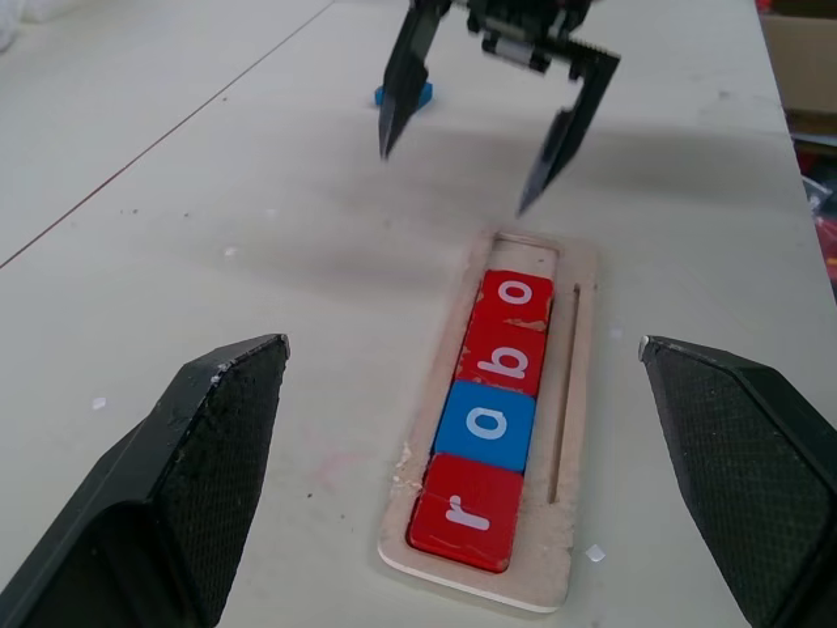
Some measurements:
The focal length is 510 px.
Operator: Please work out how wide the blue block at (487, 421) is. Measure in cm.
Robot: ~3.0 centimetres
